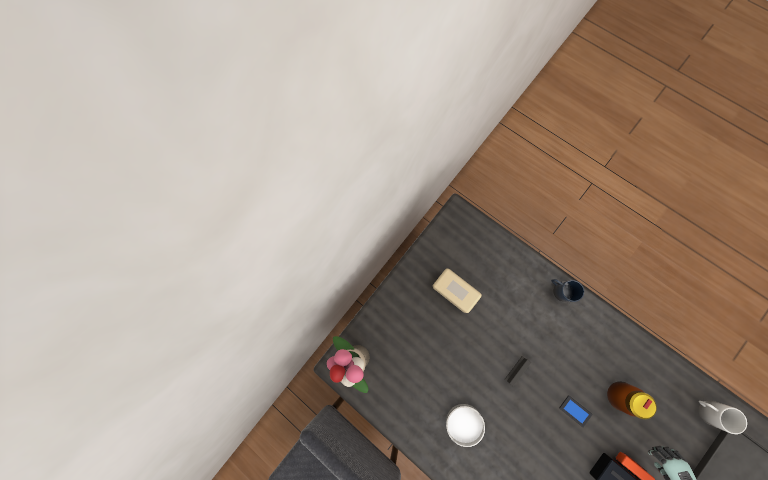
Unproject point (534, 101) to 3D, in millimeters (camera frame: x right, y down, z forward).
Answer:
(1027, -945, 2449)

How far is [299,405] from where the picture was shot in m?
2.257

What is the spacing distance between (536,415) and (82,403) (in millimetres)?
1456

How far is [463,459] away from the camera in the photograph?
143.4 centimetres

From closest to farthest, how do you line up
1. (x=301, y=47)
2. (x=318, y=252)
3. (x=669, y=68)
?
(x=301, y=47) < (x=318, y=252) < (x=669, y=68)

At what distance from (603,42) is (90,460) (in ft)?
10.793

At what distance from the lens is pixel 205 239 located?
0.589m

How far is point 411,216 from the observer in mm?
2022

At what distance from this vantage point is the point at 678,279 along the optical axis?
2165mm

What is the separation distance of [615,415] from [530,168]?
1.510m

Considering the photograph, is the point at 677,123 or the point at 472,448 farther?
the point at 677,123

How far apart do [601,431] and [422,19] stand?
157.5 centimetres

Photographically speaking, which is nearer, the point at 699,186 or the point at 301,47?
the point at 301,47

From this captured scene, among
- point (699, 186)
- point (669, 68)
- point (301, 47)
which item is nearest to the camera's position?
point (301, 47)

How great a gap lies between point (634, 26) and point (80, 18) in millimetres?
3215

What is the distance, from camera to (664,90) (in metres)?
2.373

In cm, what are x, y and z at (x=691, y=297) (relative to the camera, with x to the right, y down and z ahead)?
(183.3, 34.3, 214.0)

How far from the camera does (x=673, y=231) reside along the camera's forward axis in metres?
2.215

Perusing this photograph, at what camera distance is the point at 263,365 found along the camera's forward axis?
144.7 centimetres

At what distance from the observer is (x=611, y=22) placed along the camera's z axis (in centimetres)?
249.3

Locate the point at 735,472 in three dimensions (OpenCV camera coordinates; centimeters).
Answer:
(130.1, 86.1, 132.9)

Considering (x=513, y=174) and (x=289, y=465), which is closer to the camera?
(x=289, y=465)

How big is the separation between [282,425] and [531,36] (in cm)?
251.3
